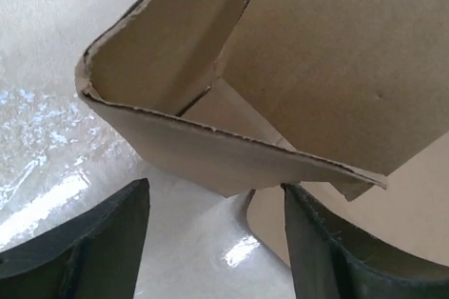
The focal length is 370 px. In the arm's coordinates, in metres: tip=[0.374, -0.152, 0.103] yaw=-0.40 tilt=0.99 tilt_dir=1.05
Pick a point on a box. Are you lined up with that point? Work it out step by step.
Box: at (323, 34)
Where the gripper would land if lowered straight down: (195, 185)
Gap right in the picture ~ 0.018 m
Gap up in the picture ~ 0.040 m
Picture right, in the arm's axes = (cos(yaw), sin(yaw)) = (cos(-0.40), sin(-0.40)) = (0.921, -0.389)
Picture up, in the arm's axes = (-sin(yaw), cos(yaw)) = (0.389, 0.921)
Move = gap right * picture right + gap up * picture up = 0.018 * (0.921, -0.389) + 0.040 * (0.389, 0.921) = (0.032, 0.030) m
New position = tip + move = (0.374, -0.152) + (0.032, 0.030) = (0.406, -0.122) m
Length of the move = sqrt(0.032**2 + 0.030**2) = 0.044 m
Lined up (within 0.02 m)? 0.044 >= 0.02, so no
